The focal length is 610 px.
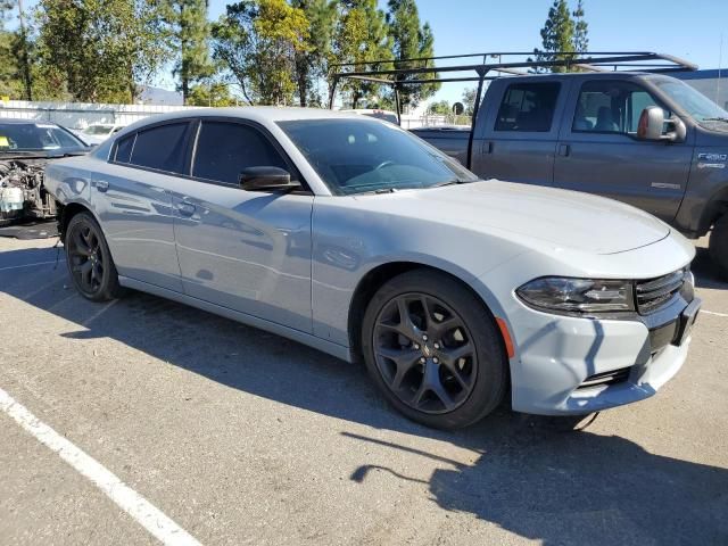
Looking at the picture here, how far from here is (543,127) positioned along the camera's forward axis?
21.4ft

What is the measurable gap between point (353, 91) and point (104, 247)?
32345 mm

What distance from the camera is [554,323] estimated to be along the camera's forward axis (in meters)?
2.62

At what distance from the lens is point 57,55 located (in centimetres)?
2777

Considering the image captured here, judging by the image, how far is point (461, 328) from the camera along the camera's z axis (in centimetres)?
291

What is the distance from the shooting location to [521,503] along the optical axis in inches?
99.3

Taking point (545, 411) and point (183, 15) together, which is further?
point (183, 15)

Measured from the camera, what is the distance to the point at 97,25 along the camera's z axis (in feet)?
89.7

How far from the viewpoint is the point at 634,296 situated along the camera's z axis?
8.95ft

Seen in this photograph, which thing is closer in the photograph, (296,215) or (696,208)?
(296,215)

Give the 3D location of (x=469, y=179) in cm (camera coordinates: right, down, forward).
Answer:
(72, -64, 418)

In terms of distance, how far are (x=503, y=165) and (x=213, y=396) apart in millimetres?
4487

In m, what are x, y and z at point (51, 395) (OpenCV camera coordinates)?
(-1.79, 0.70, 3.49)

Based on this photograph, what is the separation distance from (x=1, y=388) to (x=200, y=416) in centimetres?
129

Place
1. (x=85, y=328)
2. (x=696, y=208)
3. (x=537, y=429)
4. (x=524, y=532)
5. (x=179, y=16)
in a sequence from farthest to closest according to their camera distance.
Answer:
(x=179, y=16) > (x=696, y=208) > (x=85, y=328) > (x=537, y=429) > (x=524, y=532)

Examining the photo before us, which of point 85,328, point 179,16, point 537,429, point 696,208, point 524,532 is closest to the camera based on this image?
point 524,532

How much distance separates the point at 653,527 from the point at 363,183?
226cm

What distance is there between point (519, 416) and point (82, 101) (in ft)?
110

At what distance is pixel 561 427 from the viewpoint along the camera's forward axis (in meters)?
3.13

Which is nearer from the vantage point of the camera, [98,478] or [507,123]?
[98,478]

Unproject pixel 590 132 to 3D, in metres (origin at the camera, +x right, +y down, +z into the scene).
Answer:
(2.33, -1.44, 6.27)

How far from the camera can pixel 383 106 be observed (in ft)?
126

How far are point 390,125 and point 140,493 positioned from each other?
9.90ft
